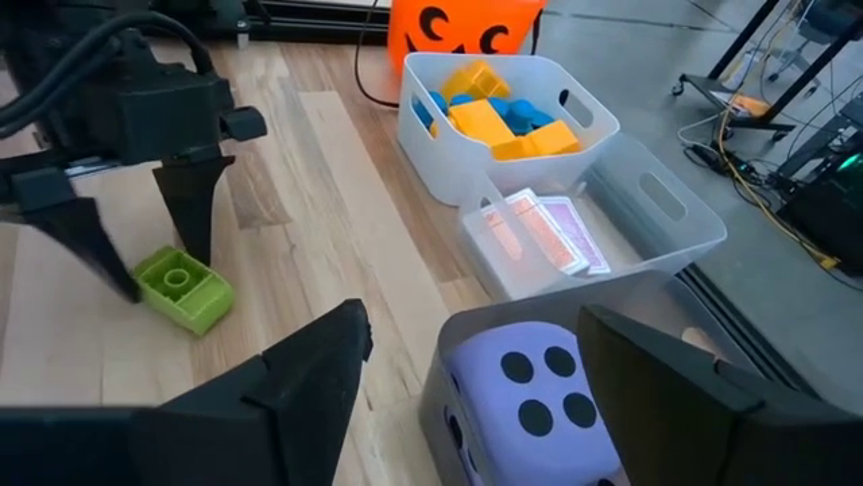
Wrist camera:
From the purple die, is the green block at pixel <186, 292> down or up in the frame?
up

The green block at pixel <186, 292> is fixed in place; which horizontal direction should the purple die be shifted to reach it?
left

